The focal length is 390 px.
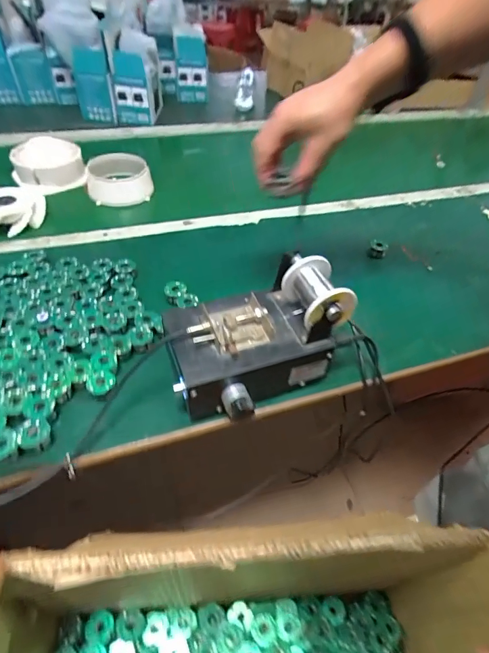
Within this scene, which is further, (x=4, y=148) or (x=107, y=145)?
(x=107, y=145)

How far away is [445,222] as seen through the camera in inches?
33.75

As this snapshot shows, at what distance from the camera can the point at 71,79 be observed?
1011mm

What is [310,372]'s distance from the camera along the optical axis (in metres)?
0.48

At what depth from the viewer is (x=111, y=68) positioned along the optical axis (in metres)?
0.94

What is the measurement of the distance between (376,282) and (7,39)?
3.523ft

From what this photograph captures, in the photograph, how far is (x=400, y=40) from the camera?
1.283 feet

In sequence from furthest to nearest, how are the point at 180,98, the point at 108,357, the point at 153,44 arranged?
the point at 180,98 > the point at 153,44 > the point at 108,357

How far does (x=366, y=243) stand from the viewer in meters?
0.74

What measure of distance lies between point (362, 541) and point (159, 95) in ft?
3.90

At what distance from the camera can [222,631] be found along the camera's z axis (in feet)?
1.54

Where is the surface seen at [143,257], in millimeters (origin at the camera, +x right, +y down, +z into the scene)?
(-181, -123, 723)

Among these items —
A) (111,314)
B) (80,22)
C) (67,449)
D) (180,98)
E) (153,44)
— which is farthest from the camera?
(180,98)

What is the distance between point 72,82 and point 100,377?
2.932 feet

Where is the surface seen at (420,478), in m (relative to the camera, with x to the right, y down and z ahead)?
(0.522, 0.450, 1.135)

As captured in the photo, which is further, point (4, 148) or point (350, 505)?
point (350, 505)

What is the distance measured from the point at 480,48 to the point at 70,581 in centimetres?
63.1

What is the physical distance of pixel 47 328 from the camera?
525 mm

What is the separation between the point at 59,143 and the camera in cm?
81.7

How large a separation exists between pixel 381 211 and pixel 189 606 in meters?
0.79

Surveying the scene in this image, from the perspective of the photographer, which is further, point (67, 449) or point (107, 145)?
point (107, 145)

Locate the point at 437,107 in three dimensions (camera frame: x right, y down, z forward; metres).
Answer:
(0.645, -0.725, 1.309)

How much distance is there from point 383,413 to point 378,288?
308mm
